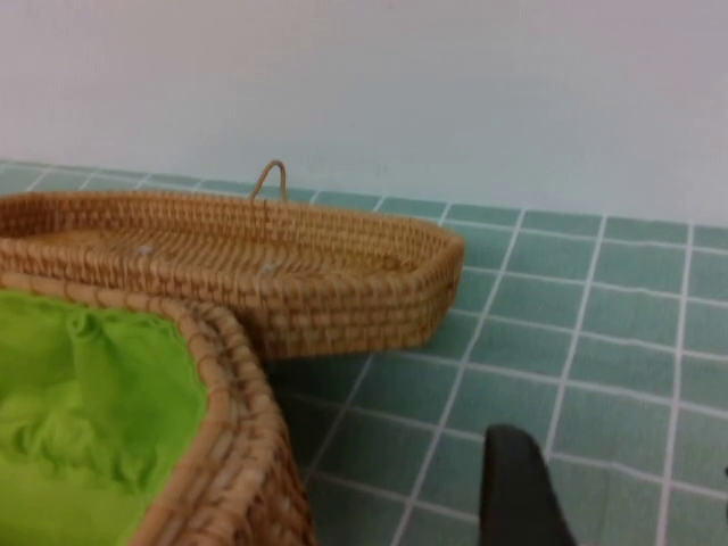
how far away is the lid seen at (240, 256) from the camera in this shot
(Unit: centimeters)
37.1 centimeters
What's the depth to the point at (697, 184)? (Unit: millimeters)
370 millimeters
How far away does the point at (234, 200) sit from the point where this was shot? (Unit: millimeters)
387 millimeters
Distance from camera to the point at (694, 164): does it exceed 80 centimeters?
no
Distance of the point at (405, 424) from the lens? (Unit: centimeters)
28.7 centimeters
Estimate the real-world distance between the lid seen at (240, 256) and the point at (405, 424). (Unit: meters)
0.139 meters
